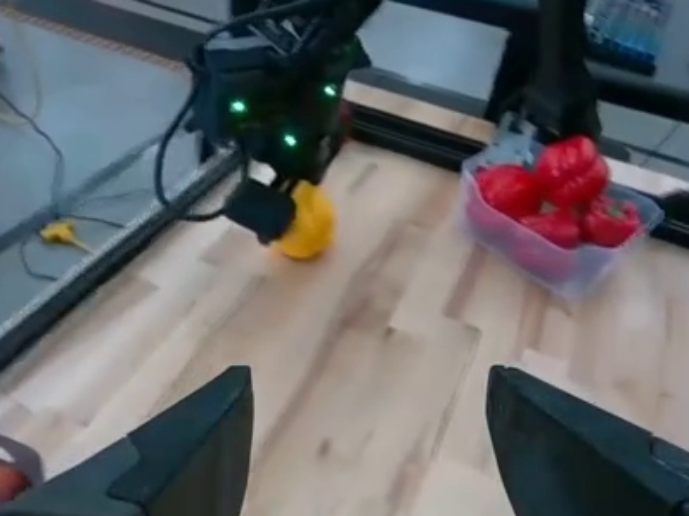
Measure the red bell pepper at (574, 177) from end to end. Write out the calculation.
Physical size ≈ 7.4 cm
Endpoints: (559, 142), (586, 202)
Apparent size = √((586 − 559)² + (202 − 142)²) = 66 px
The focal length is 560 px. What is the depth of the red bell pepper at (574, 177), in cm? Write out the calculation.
Depth = focal length × physical size ÷ apparent size = 560 × 7.4 ÷ 66 = 62.8 cm
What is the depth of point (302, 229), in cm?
59.6
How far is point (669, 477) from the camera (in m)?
0.063
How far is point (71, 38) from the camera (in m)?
3.053
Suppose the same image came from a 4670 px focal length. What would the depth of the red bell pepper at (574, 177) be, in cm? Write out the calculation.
Depth = focal length × physical size ÷ apparent size = 4670 × 7.4 ÷ 66 = 523.6 cm
